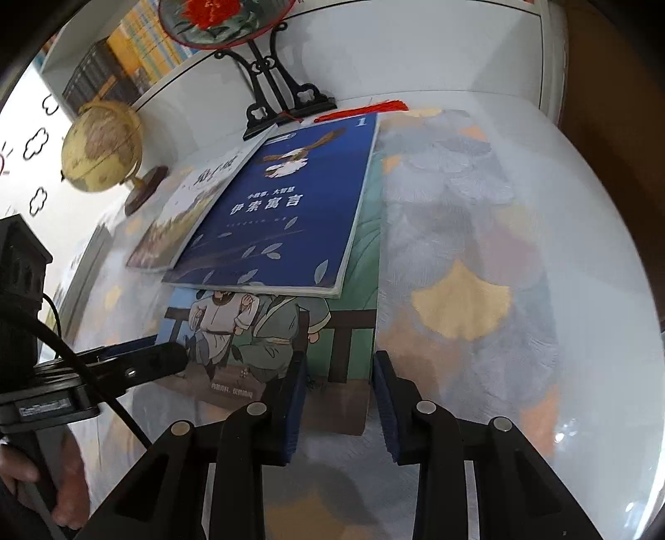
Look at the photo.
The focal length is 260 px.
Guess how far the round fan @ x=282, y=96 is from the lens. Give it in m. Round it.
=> Approximately 0.29 m.
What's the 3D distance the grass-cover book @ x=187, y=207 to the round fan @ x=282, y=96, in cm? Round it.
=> Approximately 21 cm.
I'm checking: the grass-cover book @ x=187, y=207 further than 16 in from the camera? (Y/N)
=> N.
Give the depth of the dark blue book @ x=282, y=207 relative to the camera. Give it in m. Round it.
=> Approximately 0.18 m.
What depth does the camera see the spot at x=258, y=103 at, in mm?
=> Approximately 292 mm.
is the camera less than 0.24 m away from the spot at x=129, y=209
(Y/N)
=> N.
